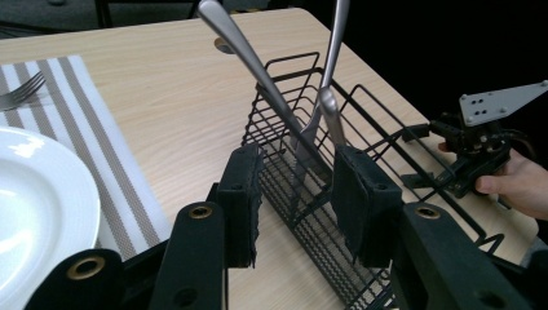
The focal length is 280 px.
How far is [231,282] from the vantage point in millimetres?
264

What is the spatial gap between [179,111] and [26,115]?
161 millimetres

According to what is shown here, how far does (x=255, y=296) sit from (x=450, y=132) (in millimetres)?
340

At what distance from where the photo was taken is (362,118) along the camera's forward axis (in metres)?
0.45

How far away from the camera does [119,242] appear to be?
258 mm

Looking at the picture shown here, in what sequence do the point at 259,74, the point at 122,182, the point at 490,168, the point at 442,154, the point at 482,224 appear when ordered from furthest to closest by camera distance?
1. the point at 442,154
2. the point at 482,224
3. the point at 490,168
4. the point at 122,182
5. the point at 259,74

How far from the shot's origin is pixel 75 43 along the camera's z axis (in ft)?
1.28

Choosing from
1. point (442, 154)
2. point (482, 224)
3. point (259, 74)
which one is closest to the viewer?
point (259, 74)

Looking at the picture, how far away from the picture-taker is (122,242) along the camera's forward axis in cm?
25.9

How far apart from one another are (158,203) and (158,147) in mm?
71

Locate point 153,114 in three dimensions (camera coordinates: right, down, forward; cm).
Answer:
(-15.2, -5.2, 35.2)

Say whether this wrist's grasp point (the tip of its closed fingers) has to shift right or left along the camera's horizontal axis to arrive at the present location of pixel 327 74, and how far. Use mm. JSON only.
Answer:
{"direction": "right", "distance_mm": 40}

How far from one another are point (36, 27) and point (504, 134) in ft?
5.59

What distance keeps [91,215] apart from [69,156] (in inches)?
2.53

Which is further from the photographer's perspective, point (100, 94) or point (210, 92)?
point (210, 92)

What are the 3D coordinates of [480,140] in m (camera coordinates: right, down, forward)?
(0.238, -0.018, 0.322)

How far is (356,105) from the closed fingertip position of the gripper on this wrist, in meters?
0.17

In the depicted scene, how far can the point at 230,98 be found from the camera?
1.323ft

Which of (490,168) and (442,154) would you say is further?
(442,154)

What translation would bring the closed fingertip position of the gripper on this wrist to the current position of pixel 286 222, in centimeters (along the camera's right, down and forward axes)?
(0.4, 6.8, 19.8)

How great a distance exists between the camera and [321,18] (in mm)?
1621

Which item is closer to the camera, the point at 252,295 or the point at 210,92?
the point at 252,295

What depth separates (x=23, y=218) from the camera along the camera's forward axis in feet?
0.80

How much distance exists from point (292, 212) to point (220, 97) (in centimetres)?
19.7

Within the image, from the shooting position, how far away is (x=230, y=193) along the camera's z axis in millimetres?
75

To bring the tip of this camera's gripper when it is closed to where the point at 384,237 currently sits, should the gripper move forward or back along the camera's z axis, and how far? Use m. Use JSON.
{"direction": "back", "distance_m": 0.036}

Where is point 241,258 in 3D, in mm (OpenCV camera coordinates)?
(-9, 29, 79)
